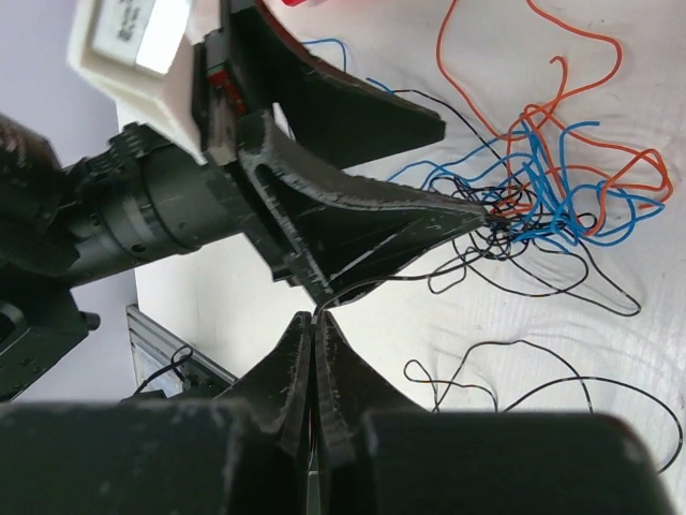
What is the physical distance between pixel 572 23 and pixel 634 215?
0.11 metres

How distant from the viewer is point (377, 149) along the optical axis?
26.2 centimetres

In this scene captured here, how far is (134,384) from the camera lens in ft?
2.85

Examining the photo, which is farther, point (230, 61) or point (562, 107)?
point (562, 107)

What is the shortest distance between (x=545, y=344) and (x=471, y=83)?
17.2cm

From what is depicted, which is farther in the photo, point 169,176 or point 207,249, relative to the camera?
point 207,249

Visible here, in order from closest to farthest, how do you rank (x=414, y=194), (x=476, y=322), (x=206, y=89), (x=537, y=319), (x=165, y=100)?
1. (x=165, y=100)
2. (x=206, y=89)
3. (x=414, y=194)
4. (x=537, y=319)
5. (x=476, y=322)

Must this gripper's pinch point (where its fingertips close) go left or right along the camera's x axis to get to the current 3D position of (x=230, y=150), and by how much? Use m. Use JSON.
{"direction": "left", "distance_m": 0.028}

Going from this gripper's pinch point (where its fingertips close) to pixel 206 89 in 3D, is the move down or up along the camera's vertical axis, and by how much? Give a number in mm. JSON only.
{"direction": "up", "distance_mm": 81}

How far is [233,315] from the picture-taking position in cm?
55.2

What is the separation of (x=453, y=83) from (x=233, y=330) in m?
0.39

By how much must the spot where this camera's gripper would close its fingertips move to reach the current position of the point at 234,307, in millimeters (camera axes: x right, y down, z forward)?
(-122, 42, 399)

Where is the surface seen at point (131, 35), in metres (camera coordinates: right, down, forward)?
(-0.064, -0.067, 0.135)

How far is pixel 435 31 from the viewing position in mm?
306

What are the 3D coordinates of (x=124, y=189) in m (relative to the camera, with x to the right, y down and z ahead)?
(-0.094, -0.029, 0.191)

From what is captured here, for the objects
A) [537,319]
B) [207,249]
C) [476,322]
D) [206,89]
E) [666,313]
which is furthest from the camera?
[207,249]

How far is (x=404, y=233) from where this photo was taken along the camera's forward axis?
8.30 inches

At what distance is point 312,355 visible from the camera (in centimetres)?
10.2

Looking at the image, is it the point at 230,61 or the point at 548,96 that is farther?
the point at 548,96

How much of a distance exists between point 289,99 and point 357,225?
7.7 cm

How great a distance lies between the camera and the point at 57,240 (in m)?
0.19

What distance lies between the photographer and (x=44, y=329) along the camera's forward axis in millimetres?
204

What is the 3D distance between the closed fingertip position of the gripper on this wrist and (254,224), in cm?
5.4

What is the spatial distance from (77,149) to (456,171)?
65.1 cm

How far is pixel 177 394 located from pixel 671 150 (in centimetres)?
67.6

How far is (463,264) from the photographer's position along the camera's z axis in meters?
0.33

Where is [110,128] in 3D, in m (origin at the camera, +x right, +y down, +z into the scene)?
(-0.386, -0.215, 0.738)
